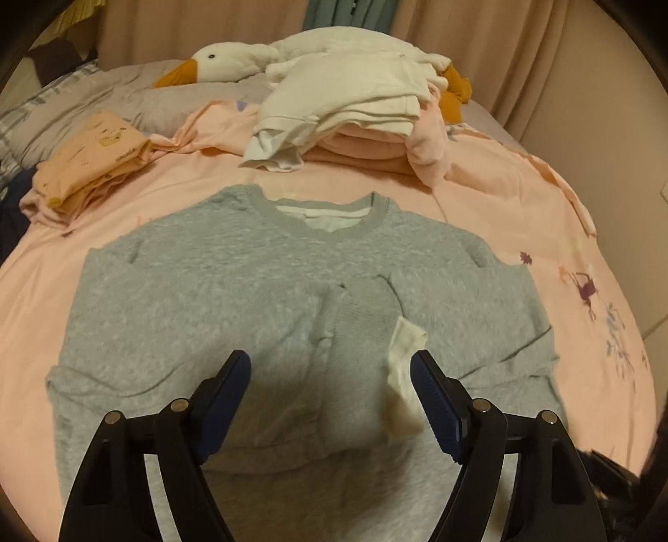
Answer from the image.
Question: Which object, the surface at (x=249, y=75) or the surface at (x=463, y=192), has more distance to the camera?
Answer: The surface at (x=249, y=75).

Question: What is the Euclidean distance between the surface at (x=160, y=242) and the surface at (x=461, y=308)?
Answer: 0.290 m.

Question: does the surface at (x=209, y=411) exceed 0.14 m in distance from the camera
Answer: No.

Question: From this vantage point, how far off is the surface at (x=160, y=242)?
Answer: 0.202 m.

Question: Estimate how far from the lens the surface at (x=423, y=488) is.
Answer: 0.120 m.

